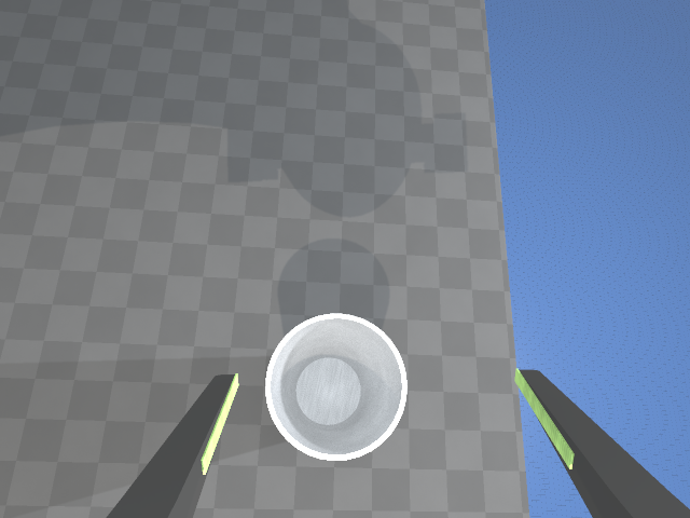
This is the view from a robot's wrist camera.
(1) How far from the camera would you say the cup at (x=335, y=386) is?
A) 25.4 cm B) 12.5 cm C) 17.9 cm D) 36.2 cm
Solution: D
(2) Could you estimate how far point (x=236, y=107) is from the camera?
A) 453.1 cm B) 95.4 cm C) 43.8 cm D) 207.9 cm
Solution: C
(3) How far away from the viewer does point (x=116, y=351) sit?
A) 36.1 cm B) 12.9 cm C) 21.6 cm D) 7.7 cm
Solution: A
